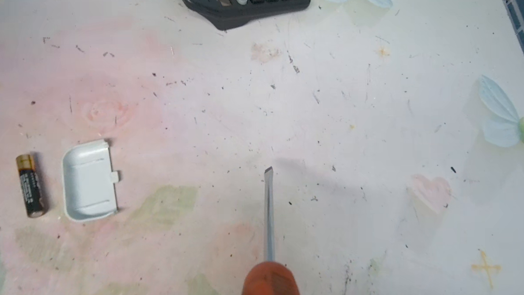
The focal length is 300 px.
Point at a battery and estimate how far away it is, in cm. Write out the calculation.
Position in the image: (33, 197)
Edges: (23, 155), (38, 217)
Apparent size = sqrt((38 - 23)^2 + (217 - 155)^2) = 64 px
True size ≈ 4.5 cm
Distance = focal length * true size / apparent size = 300 * 4.5 / 64 = 21.1 cm
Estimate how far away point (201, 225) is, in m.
0.220
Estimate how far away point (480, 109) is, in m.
0.311
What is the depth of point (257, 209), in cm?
23.1
